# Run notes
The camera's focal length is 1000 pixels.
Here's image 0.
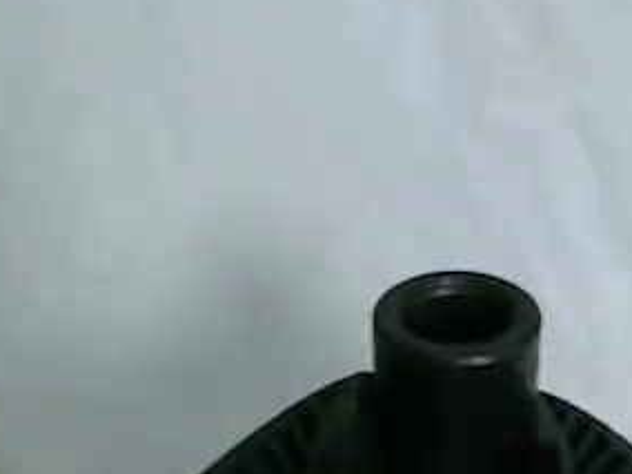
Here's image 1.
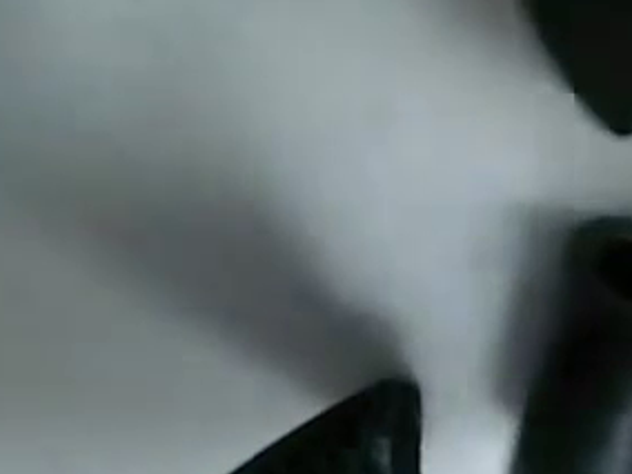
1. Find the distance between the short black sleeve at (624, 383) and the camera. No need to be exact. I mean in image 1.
approx. 0.09 m
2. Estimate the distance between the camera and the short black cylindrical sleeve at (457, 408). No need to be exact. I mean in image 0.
approx. 0.11 m
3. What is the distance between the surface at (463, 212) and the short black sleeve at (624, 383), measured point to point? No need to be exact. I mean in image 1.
approx. 0.02 m
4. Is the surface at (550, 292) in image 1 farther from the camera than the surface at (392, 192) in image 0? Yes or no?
no
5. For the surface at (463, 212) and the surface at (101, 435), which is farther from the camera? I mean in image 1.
the surface at (101, 435)
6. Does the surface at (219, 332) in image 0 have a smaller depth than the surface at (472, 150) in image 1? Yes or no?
no
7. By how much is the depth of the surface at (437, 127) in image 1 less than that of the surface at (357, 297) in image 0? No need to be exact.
0.08 m
